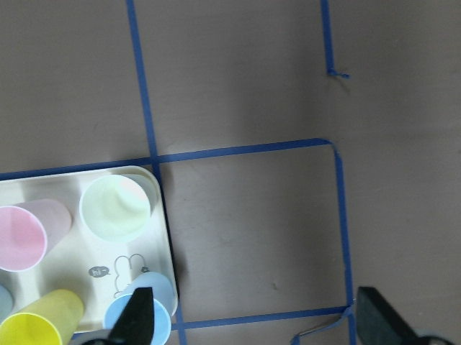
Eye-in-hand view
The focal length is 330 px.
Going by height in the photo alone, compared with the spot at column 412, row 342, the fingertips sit higher.
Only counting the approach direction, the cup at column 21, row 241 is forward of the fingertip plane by 249 mm.
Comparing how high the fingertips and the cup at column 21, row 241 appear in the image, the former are lower.
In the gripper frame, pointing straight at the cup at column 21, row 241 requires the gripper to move down.
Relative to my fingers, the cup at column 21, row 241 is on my left.
